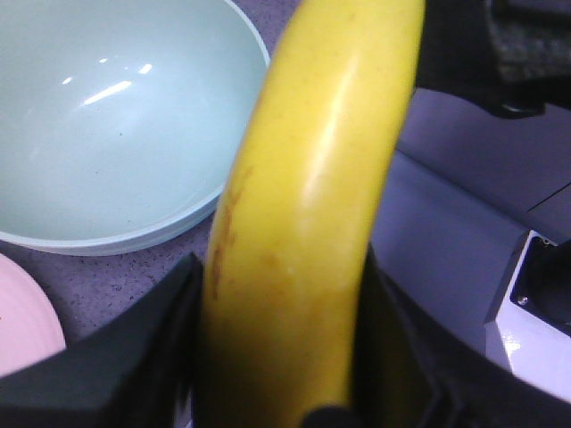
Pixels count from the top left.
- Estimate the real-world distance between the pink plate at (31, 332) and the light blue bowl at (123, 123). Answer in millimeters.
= 155
